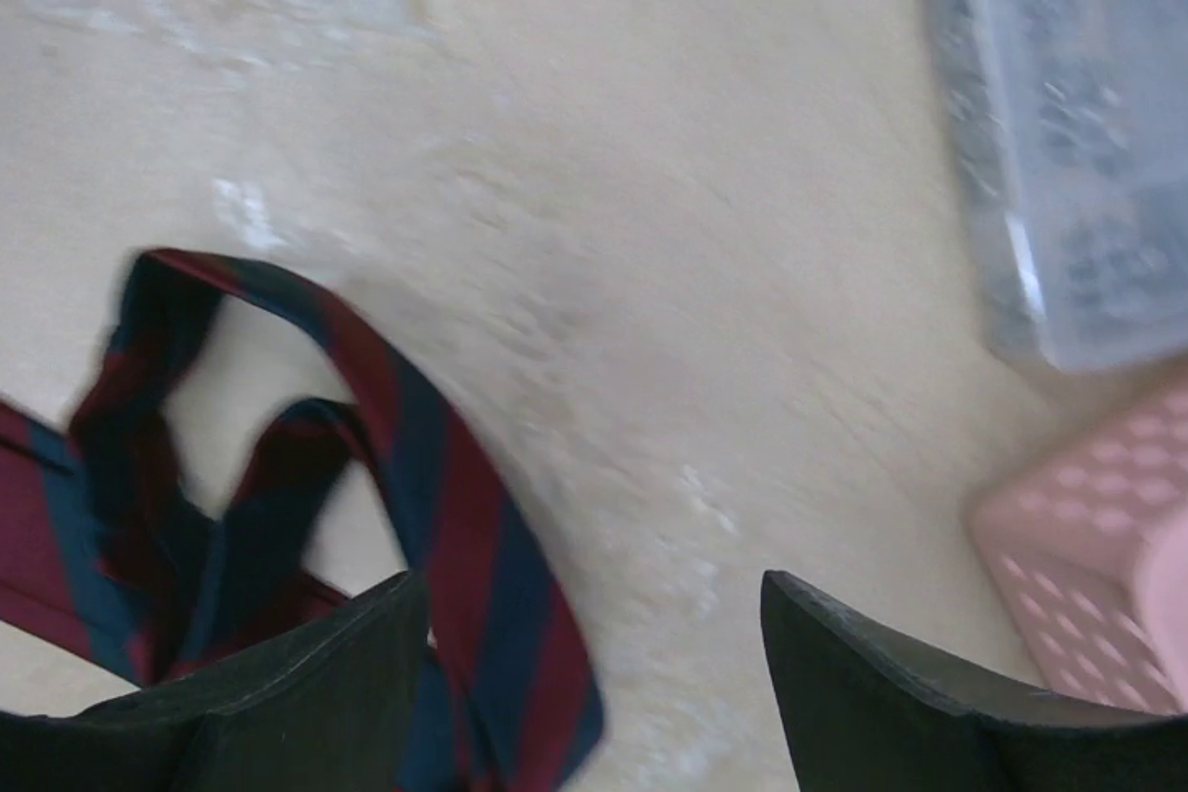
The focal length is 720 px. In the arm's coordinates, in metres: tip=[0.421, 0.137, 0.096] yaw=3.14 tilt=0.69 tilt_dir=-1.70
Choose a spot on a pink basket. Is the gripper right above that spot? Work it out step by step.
Pink basket: pixel (1131, 537)
Going straight down, the gripper lands at: (563, 503)
Error right in the picture ≈ 0.132 m
Error up in the picture ≈ 0.001 m
Picture right, in the arm's axes = (cos(yaw), sin(yaw)) = (cos(3.14), sin(3.14)) = (-1.000, 0.002)
Picture up, in the arm's axes = (-sin(yaw), cos(yaw)) = (-0.002, -1.000)
Move = error right · picture right + error up · picture up = 0.132 · (-1.000, 0.002) + 0.001 · (-0.002, -1.000) = (-0.132, -0.001) m
New position = tip + move = (0.421, 0.137) + (-0.132, -0.001) = (0.289, 0.136) m
Distance to move = √((-0.132)² + (-0.001)²) = 0.132 m
Lined up (within 0.02 m)? 0.132 ≥ 0.02, so no
